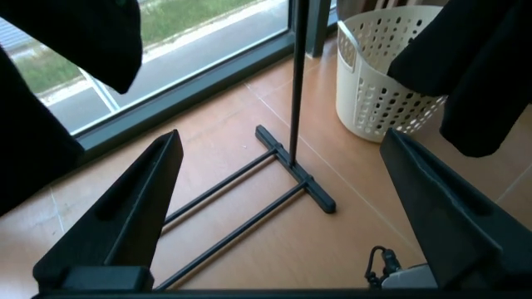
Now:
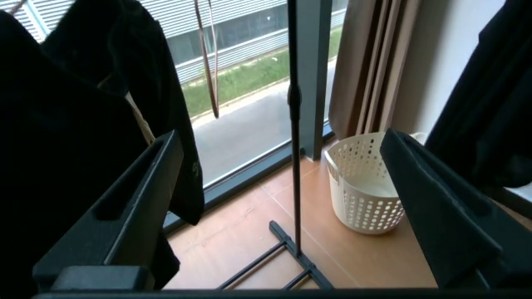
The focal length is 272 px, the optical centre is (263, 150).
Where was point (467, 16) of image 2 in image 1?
out of view
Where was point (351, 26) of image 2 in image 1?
out of view
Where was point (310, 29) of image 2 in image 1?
out of view
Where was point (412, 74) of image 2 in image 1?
out of view
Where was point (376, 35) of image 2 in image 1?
out of view
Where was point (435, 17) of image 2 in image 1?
out of view
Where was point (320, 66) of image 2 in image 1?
out of view
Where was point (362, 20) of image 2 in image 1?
out of view
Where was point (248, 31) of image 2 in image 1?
out of view
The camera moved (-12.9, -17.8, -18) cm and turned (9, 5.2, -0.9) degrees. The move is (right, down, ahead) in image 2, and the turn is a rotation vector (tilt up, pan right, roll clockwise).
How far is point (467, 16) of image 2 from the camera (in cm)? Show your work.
Same point in image 1: out of view, so can't triangulate
Depth by eye: about 105.4 cm
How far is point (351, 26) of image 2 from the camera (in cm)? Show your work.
Same point in image 1: out of view, so can't triangulate
Depth by eye: about 121.8 cm
